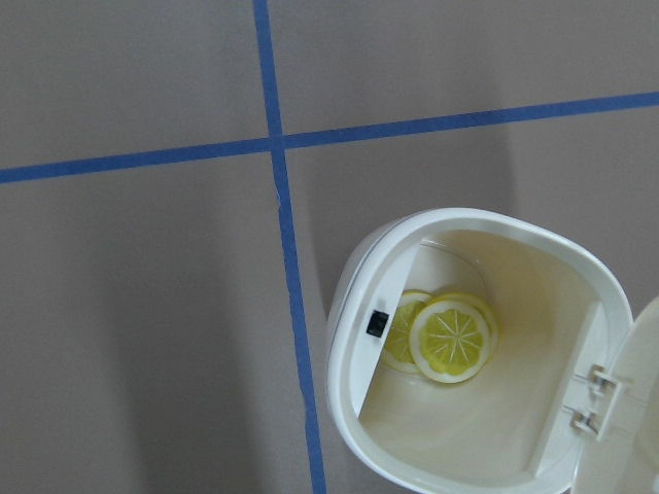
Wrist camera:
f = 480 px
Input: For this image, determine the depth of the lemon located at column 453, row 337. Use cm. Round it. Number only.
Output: 34
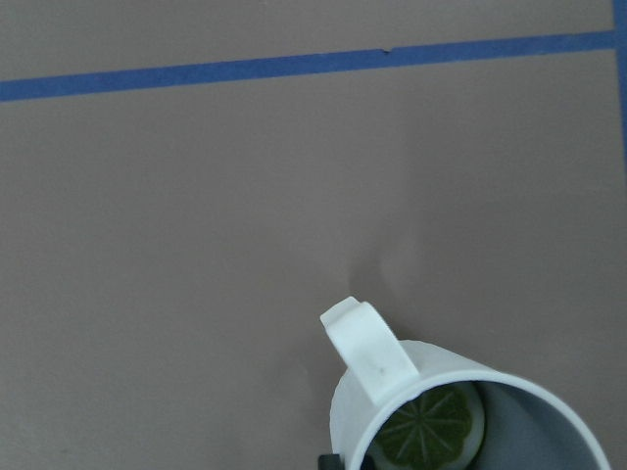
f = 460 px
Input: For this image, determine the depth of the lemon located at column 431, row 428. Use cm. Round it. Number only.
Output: 21
